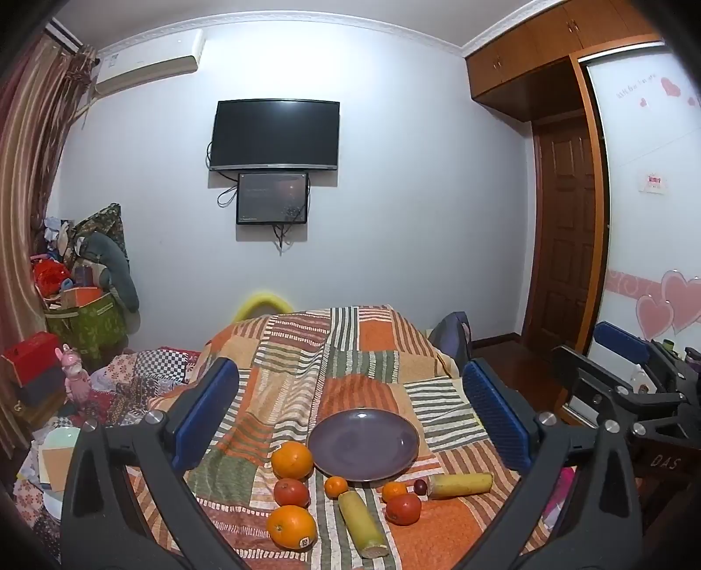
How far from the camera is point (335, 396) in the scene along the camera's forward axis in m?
0.564

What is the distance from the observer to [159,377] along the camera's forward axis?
76.2 cm

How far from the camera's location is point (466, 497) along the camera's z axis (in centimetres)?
27.8

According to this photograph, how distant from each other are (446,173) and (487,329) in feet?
4.350

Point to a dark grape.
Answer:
[421, 486]

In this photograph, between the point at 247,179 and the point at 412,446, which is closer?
the point at 412,446

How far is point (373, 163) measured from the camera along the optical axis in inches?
60.93

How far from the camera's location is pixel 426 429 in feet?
1.475

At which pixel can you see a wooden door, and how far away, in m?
(565, 237), 1.611 m

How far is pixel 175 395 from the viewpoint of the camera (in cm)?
44.5

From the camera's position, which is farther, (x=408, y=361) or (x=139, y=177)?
(x=139, y=177)

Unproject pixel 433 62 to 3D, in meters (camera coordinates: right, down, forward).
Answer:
(0.631, -1.695, 1.477)

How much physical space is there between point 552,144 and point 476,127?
72.5 centimetres

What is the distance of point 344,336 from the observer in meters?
0.835

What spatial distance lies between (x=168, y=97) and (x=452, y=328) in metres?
2.419

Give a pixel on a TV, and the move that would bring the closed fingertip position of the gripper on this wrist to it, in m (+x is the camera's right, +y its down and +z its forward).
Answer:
[275, 134], offset (-0.427, -0.863, 1.168)

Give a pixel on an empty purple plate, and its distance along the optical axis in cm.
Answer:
[364,443], 42.2 cm

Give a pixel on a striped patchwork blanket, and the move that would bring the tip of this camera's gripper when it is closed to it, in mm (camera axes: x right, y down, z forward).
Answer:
(351, 364), offset (-2, 186, 574)

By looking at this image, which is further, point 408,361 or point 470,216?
point 470,216

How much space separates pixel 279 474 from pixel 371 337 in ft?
1.829

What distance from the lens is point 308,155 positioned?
1.375 meters

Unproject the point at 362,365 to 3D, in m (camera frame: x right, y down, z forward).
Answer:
(0.027, 0.217, 0.685)
